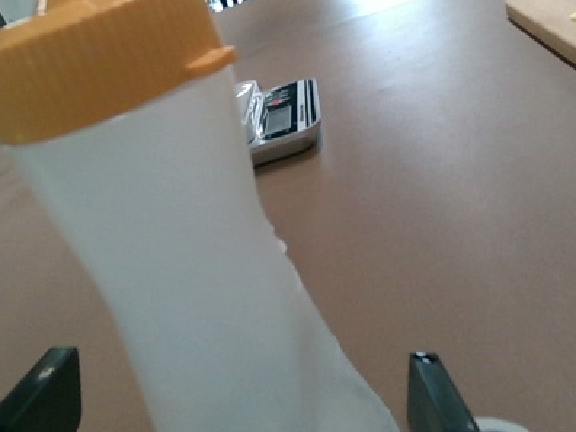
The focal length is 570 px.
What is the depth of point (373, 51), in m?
0.633
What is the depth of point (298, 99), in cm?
48.8
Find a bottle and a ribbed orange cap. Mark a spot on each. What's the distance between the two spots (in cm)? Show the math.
Bottle: at (105, 90), depth ≈ 10.2 cm
Ribbed orange cap: at (99, 50), depth ≈ 10.0 cm
Offset across the image ≈ 0.7 cm
Depth offset = 10.2 - 10.0 = 0.2 cm
Distance = sqrt(offset across the image^2 + depth offset^2) = sqrt(0.7^2 + 0.2^2) = 0.7 cm
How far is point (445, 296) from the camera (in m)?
0.237
